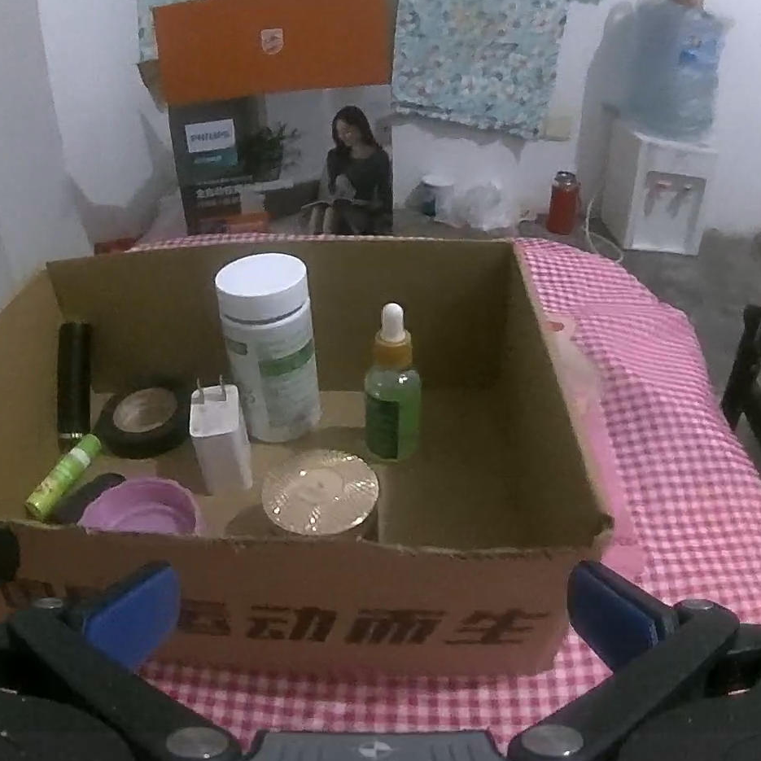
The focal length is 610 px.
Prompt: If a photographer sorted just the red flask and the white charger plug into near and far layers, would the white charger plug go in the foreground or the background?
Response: the foreground

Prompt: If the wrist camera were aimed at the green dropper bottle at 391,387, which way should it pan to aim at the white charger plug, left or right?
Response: left

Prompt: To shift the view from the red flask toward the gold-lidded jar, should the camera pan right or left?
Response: left

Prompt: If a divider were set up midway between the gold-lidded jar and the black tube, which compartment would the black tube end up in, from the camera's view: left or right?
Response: left

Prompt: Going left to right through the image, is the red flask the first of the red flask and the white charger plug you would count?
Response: no

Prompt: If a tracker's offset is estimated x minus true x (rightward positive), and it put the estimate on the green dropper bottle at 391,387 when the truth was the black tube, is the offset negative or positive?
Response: positive

